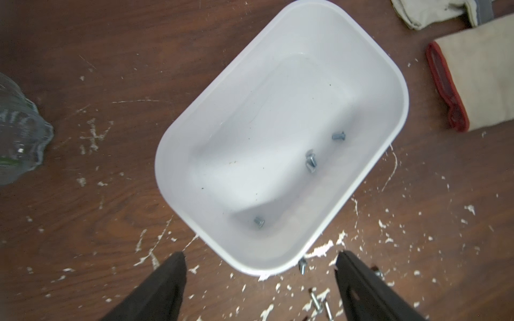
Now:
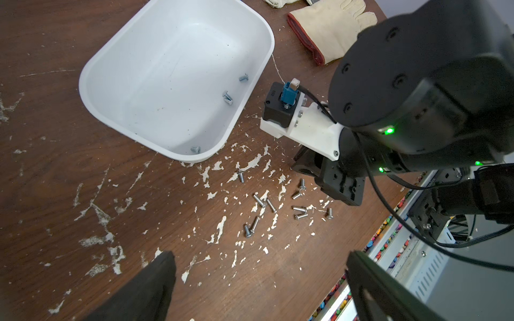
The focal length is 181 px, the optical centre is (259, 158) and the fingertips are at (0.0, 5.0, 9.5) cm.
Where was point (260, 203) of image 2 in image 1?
[315, 302]
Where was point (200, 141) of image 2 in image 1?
[266, 212]
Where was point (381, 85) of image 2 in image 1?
out of view
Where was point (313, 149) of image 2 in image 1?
out of view
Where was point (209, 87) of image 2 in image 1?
[292, 141]
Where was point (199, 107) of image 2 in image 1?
[275, 166]
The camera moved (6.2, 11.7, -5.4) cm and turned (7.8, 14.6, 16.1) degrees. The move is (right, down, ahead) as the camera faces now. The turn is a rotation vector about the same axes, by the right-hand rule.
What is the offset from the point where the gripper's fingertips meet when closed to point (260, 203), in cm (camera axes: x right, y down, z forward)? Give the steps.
In image 1: (315, 302)
Lens distortion: small
With the camera's turn undone = (315, 302) rotated by (-7.8, -14.6, -16.1) degrees = (313, 317)
Shift in y = 317 − 203 = 114 px
Pixels from centre = 317 − 158 = 159 px
Depth = (focal length × move down − pixels from centre × move ahead) ÷ shift = (181 × 11.7 − 159 × (-5.4)) ÷ 114 = (2117.7 − (-858.6)) ÷ 114 = 2976.3 ÷ 114 = 26.1 cm
Right of the camera ≈ 0.2 cm
Down from the camera ≈ 6.1 cm
From the fingertips = (right, down, depth) − fingertips = (0.2, 6.1, 26.1) − (0.0, 5.0, 9.5) = (0.2, 1.1, 16.6) cm
Between the fingers? no
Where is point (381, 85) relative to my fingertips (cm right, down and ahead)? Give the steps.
In image 1: out of view, so can't triangulate
Estimated depth ≈ 8.6 cm
Right of the camera ≈ 5.8 cm
Down from the camera ≈ -3.3 cm
From the fingertips = (right, down, depth) − fingertips = (5.8, -3.3, 8.6) − (0.0, 5.0, 9.5) = (5.8, -8.3, -0.9) cm
Between the fingers? no
